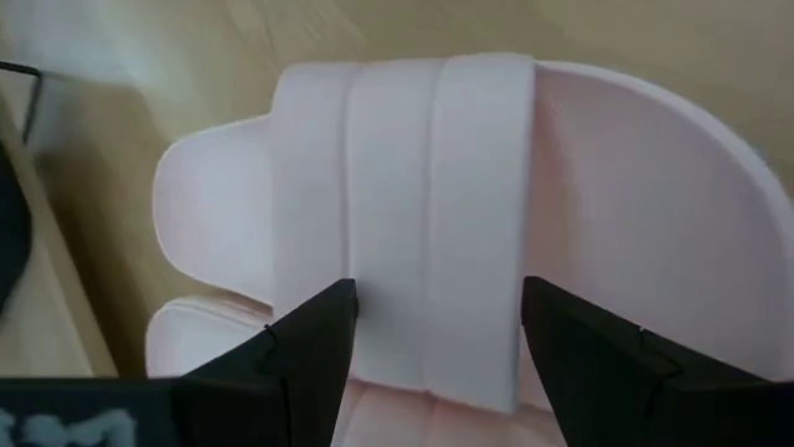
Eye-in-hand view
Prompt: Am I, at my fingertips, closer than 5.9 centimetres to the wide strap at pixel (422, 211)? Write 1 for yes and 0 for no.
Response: 1

